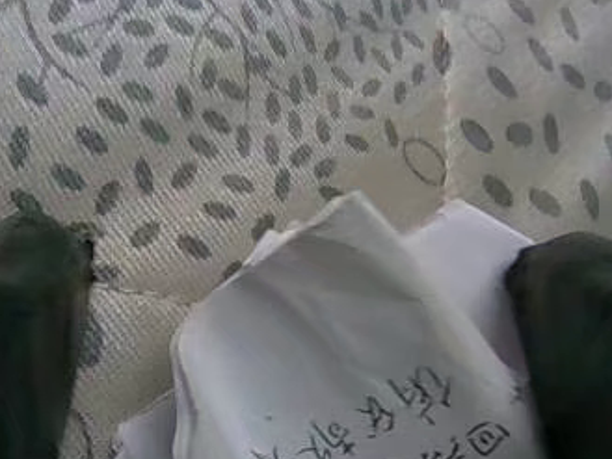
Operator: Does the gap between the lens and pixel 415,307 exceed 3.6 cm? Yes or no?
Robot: yes
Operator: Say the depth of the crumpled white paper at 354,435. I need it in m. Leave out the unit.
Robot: 0.09
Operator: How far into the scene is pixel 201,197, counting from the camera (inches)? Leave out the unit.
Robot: 4
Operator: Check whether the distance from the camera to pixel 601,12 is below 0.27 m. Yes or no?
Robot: yes
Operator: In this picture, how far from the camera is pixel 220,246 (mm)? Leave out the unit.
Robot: 112
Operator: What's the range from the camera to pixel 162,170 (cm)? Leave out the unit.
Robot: 11
